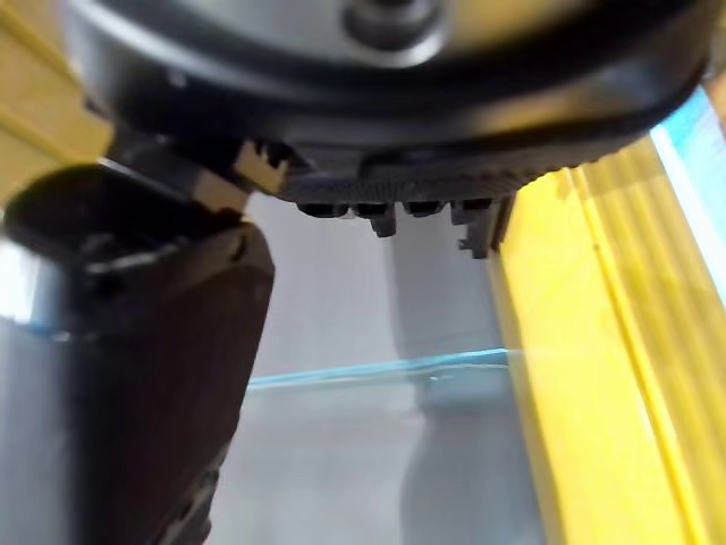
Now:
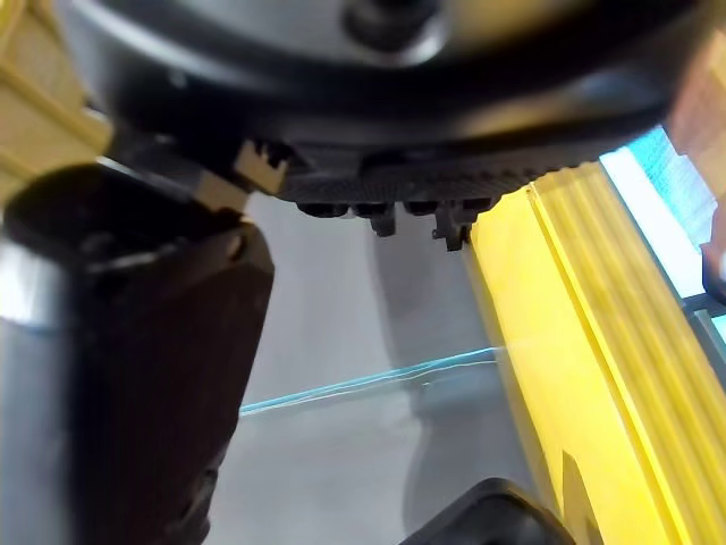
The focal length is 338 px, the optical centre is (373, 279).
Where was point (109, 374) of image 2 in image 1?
on the gripper
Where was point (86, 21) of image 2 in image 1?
on the gripper
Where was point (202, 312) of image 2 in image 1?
on the gripper
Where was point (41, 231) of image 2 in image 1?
on the gripper
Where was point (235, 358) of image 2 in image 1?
on the gripper
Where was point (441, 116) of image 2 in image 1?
on the gripper
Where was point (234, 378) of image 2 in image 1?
on the gripper
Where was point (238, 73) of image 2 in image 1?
on the gripper
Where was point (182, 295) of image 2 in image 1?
on the gripper
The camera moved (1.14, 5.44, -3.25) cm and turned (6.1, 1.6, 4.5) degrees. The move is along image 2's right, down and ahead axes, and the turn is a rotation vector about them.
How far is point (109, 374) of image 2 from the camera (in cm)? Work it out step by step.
Match in image 1: it moves with the camera, so can't triangulate
Depth ≈ 4.3 cm
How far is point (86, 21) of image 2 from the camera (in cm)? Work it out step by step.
Match in image 1: it moves with the camera, so can't triangulate
Depth ≈ 4.1 cm
